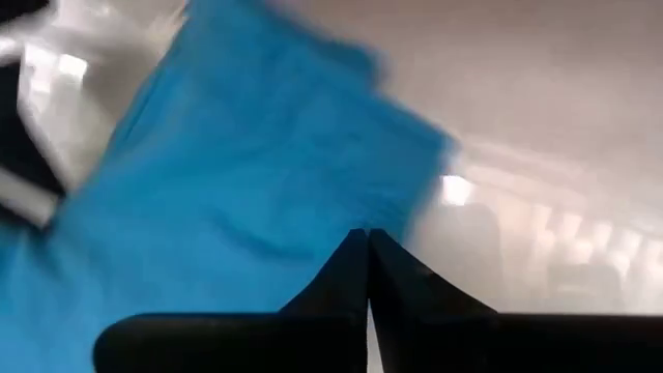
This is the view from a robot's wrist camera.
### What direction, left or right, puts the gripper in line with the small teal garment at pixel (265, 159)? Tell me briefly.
Left, no doubt.

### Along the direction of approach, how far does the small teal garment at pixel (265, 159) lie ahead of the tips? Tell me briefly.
About 2.4 inches.

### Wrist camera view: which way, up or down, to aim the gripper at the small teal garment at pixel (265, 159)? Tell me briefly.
Go up to aim at the small teal garment at pixel (265, 159).

